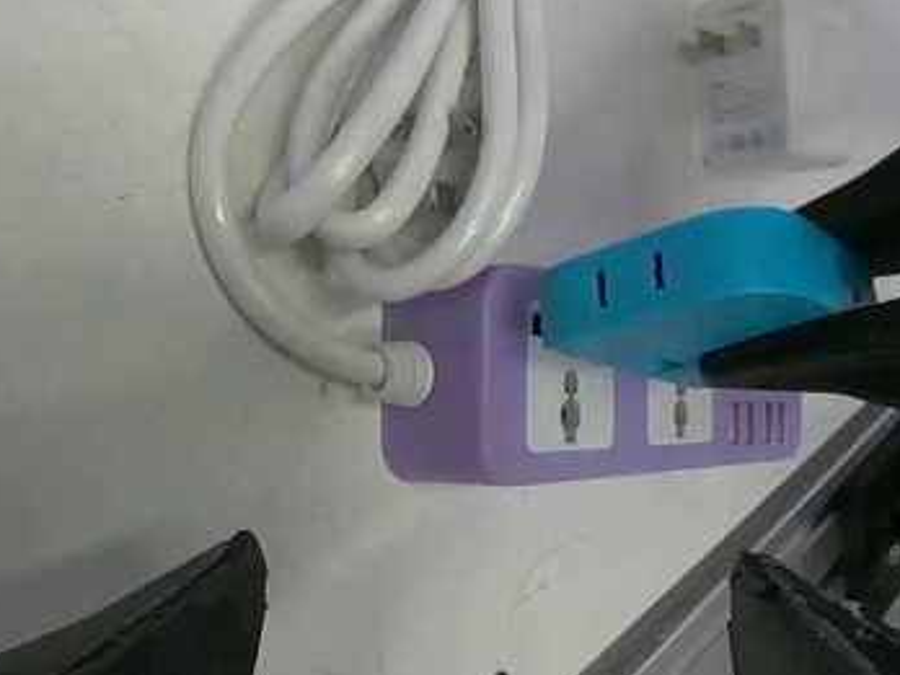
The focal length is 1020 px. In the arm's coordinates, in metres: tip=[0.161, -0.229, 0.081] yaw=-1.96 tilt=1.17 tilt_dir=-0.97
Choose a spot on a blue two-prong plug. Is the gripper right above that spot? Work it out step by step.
Blue two-prong plug: at (707, 283)
Spot straight below the gripper: (201, 539)
Offset right in the image ≈ 0.045 m
Offset up in the image ≈ 0.048 m
Image right, in the arm's axes = (cos(yaw), sin(yaw)) = (cos(-1.96), sin(-1.96)) = (-0.379, -0.925)
Image up, in the arm's axes = (-sin(yaw), cos(yaw)) = (0.925, -0.379)
Move = offset right · image right + offset up · image up = 0.045 · (-0.379, -0.925) + 0.048 · (0.925, -0.379) = (0.027, -0.060) m
New position = tip + move = (0.161, -0.229) + (0.027, -0.060) = (0.188, -0.289) m
Length of the move = √(0.027² + (-0.060)²) = 0.066 m
Lined up (within 0.02 m)? 0.066 ≥ 0.02, so no
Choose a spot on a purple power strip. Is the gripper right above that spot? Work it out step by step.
Purple power strip: at (518, 412)
Spot straight below the gripper: (201, 539)
Offset right in the image ≈ 0.055 m
Offset up in the image ≈ 0.027 m
Image right, in the arm's axes = (cos(yaw), sin(yaw)) = (cos(-1.96), sin(-1.96)) = (-0.379, -0.925)
Image up, in the arm's axes = (-sin(yaw), cos(yaw)) = (0.925, -0.379)
Move = offset right · image right + offset up · image up = 0.055 · (-0.379, -0.925) + 0.027 · (0.925, -0.379) = (0.004, -0.061) m
New position = tip + move = (0.161, -0.229) + (0.004, -0.061) = (0.165, -0.290) m
Length of the move = √(0.004² + (-0.061)²) = 0.061 m
Lined up (within 0.02 m)? 0.061 ≥ 0.02, so no
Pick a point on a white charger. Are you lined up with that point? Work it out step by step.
White charger: at (771, 58)
Spot straight below the gripper: (201, 539)
Offset right in the image ≈ 0.181 m
Offset up in the image ≈ 0.142 m
Image right, in the arm's axes = (cos(yaw), sin(yaw)) = (cos(-1.96), sin(-1.96)) = (-0.379, -0.925)
Image up, in the arm's axes = (-sin(yaw), cos(yaw)) = (0.925, -0.379)
Move = offset right · image right + offset up · image up = 0.181 · (-0.379, -0.925) + 0.142 · (0.925, -0.379) = (0.063, -0.221) m
New position = tip + move = (0.161, -0.229) + (0.063, -0.221) = (0.224, -0.450) m
Length of the move = √(0.063² + (-0.221)²) = 0.230 m
Lined up (within 0.02 m)? 0.230 ≥ 0.02, so no
